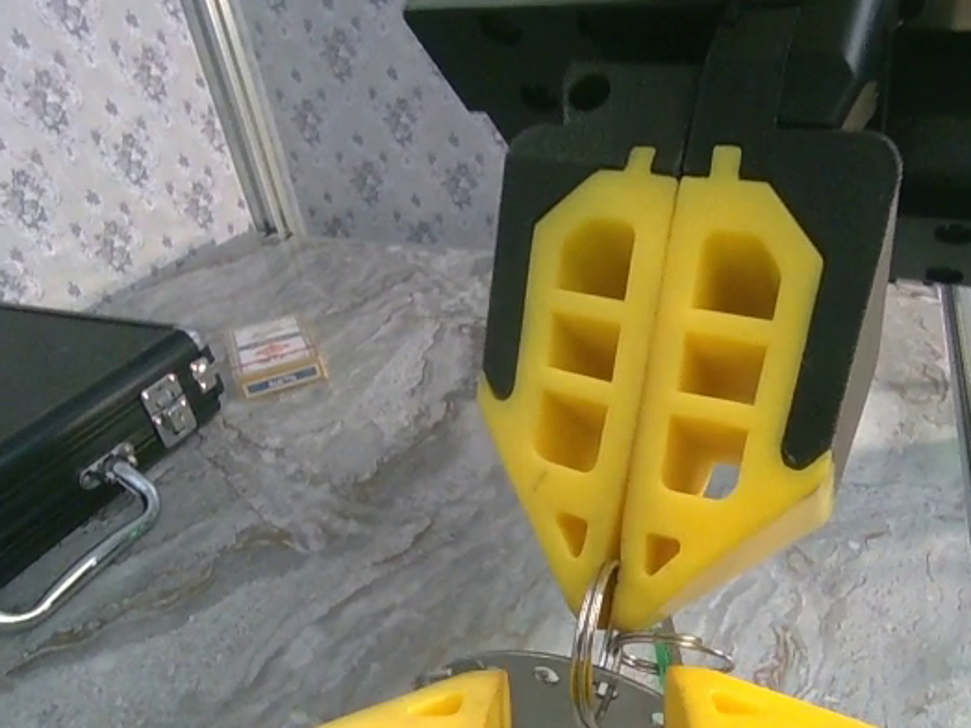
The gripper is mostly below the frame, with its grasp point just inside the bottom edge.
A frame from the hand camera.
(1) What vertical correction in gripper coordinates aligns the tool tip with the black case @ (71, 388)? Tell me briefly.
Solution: It's 7.9 cm down.
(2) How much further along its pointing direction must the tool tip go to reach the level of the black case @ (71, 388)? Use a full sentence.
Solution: In the pointing direction, the distance still to close between the jaws and the black case is 30.7 cm.
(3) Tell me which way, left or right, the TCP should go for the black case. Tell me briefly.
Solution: Measured against the claw, the black case lies left.
